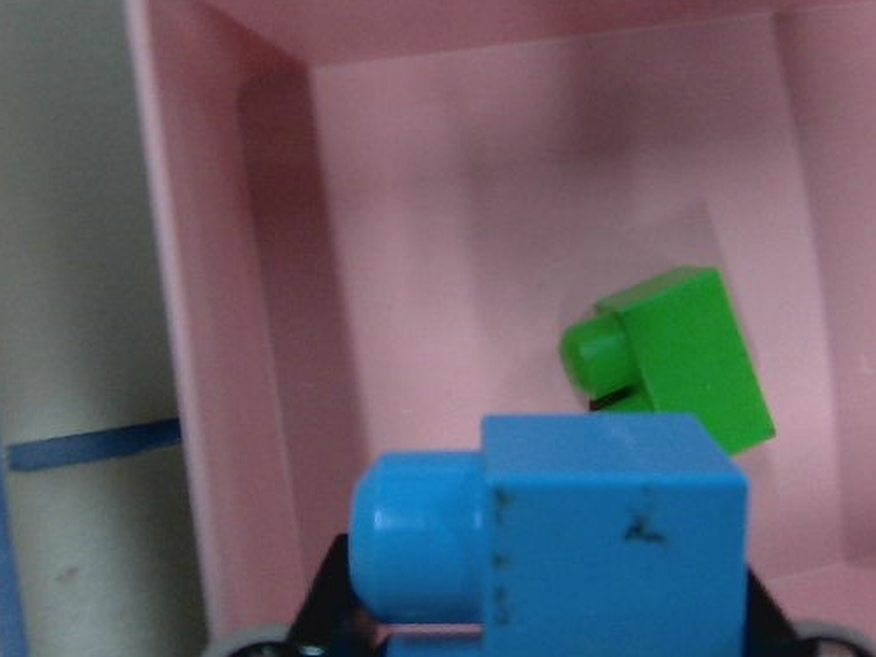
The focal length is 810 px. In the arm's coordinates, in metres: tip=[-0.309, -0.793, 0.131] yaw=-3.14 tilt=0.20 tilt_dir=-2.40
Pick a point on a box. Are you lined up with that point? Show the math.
Box: at (433, 130)
Going straight down, the gripper lands at: (538, 564)
Gap right in the image ~ -0.006 m
Gap up in the image ~ 0.114 m
Image right, in the arm's axes = (cos(yaw), sin(yaw)) = (cos(-3.14), sin(-3.14)) = (-1.000, -0.002)
Image up, in the arm's axes = (-sin(yaw), cos(yaw)) = (0.002, -1.000)
Move = gap right * image right + gap up * image up = -0.006 * (-1.000, -0.002) + 0.114 * (0.002, -1.000) = (0.006, -0.114) m
New position = tip + move = (-0.309, -0.793) + (0.006, -0.114) = (-0.303, -0.907) m
Distance to move = sqrt(0.006**2 + (-0.114)**2) = 0.114 m
Lined up (within 0.02 m)? 0.114 >= 0.02, so no
